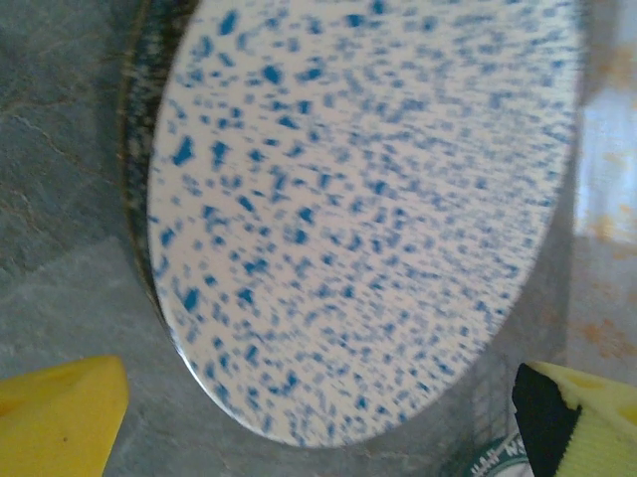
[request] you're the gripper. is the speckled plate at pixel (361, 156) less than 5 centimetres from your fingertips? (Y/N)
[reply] N.
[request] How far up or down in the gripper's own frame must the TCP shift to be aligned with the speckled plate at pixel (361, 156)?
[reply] Up: 3.5 centimetres.
